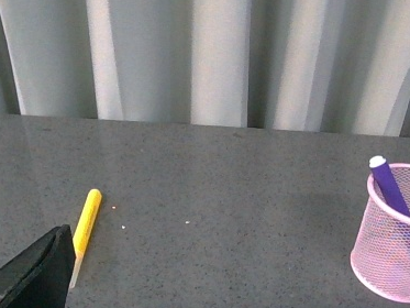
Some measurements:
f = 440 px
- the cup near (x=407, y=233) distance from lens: 357 mm
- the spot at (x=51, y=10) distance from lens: 607 mm
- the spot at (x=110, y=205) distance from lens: 502 mm
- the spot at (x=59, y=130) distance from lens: 649 mm
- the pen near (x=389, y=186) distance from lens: 385 mm
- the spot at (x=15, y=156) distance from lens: 586 mm
